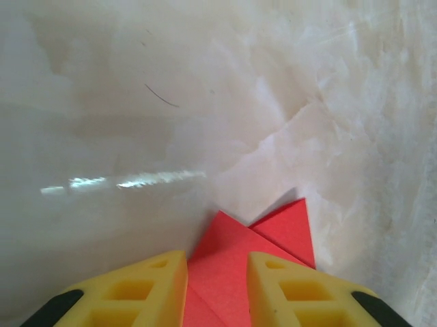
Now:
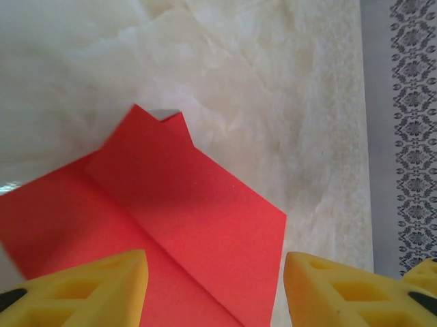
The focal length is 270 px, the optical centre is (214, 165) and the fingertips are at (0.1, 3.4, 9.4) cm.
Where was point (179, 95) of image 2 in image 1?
[304, 193]
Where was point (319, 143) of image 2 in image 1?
[432, 210]
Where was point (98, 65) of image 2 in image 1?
[240, 182]
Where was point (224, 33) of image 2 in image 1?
[351, 114]
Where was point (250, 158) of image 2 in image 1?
[362, 242]
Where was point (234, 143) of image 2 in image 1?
[348, 230]
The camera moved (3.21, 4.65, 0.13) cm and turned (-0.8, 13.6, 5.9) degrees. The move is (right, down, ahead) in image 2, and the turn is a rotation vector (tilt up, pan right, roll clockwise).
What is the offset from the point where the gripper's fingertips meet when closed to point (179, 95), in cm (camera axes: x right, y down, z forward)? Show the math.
Same point in image 1: (304, 193)
Lens distortion: small
With the camera's turn undone = (304, 193) rotated by (0.8, -13.6, -5.9) degrees = (239, 182)
Disparity in y = 182 - 95 = 87 px
Pixels from centre = 182 - 165 = 17 px
Depth = (focal length × move down - pixels from centre × move ahead) / disparity = (270 × 4.65 - 17 × 0.13) / 87 = (1255.5 - 2.21) / 87 = 1253.29 / 87 = 14.4 cm
Right of the camera = (x - centre x) × depth / focal length = (179 - 214) × 14.4 / 270 = -1.9 cm
Down from the camera = (y - centre y) × depth / focal length = (95 - 165) × 14.4 / 270 = -3.7 cm
Offset = (right, down, depth) - fingertips = (-1.9, -3.7, 14.4) - (0.1, 3.4, 9.4) = (-2.0, -7.1, 5.0) cm
If I closed now, would that point be between the fingertips? no
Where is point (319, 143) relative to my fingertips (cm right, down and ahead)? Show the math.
Same point in image 1: (432, 210)
Lens distortion: small
With the camera's turn undone = (432, 210) rotated by (0.8, -13.6, -5.9) degrees = (344, 184)
Disparity in y = 184 - 143 = 41 px
Pixels from centre = 184 - 165 = 19 px
Depth = (focal length × move down - pixels from centre × move ahead) / disparity = (270 × 4.65 - 19 × 0.13) / 41 = (1255.5 - 2.47) / 41 = 1253.03 / 41 = 30.6 cm
Right of the camera = (x - centre x) × depth / focal length = (319 - 214) × 30.6 / 270 = 11.9 cm
Down from the camera = (y - centre y) × depth / focal length = (143 - 165) × 30.6 / 270 = -2.5 cm
Offset = (right, down, depth) - fingertips = (11.9, -2.5, 30.6) - (0.1, 3.4, 9.4) = (11.8, -5.9, 21.2) cm
If I closed now, would that point be between the fingertips? no
